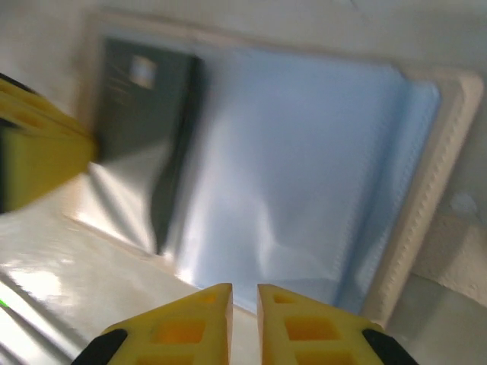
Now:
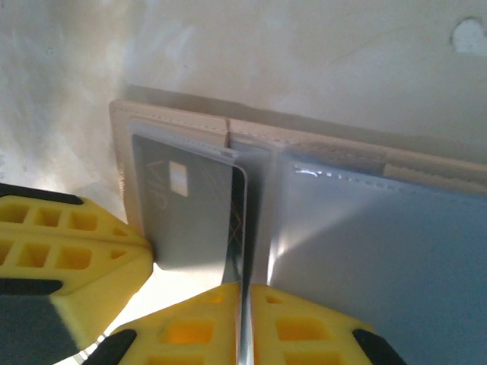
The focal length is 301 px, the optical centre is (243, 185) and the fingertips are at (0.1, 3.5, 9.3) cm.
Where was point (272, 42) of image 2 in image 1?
out of view
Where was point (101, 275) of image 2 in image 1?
[51, 137]
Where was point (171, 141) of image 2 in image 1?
[142, 42]
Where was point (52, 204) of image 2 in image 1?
[6, 83]
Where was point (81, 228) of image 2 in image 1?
[33, 105]
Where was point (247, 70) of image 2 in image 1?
out of view
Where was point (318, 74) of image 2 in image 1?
out of view
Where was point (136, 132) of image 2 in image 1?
[109, 36]
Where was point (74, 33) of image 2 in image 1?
out of view
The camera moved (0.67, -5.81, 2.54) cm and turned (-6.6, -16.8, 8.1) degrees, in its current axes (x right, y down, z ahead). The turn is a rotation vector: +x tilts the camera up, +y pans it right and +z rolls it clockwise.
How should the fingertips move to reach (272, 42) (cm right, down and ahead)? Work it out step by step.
Same point in image 1: out of view, so can't triangulate
Depth by eye ≈ 7.9 cm
Right of the camera = (x - centre x) * depth / focal length = (272 - 243) * 7.9 / 301 = 0.8 cm
Down from the camera = (y - centre y) * depth / focal length = (42 - 185) * 7.9 / 301 = -3.8 cm
From the fingertips = (right, down, depth) - fingertips = (0.8, -3.8, 7.9) - (0.1, 3.5, 9.3) = (0.7, -7.3, -1.4) cm
Would the fingertips close on that exact spot? no
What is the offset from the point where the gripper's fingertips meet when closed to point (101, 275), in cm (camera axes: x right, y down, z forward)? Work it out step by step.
Same point in image 1: (51, 137)
Lens distortion: small
Without the rotation = (51, 137) rotated by (6.6, 16.8, -8.1) degrees = (149, 128)
Shift in y = 128 - 275 = -147 px
Pixels from centre = 128 - 185 = -57 px
Depth = (focal length * move down - pixels from centre * move ahead) / shift = (301 * (-5.81) - (-57) * 2.54) / (-147) = (-1748.81 - (-144.78)) / (-147) = -1604.03 / (-147) = 10.9 cm
Right of the camera = (x - centre x) * depth / focal length = (101 - 243) * 10.9 / 301 = -5.1 cm
Down from the camera = (y - centre y) * depth / focal length = (275 - 185) * 10.9 / 301 = 3.3 cm
From the fingertips = (right, down, depth) - fingertips = (-5.1, 3.3, 10.9) - (0.1, 3.5, 9.3) = (-5.2, -0.2, 1.6) cm
Would the fingertips close on that exact spot? no
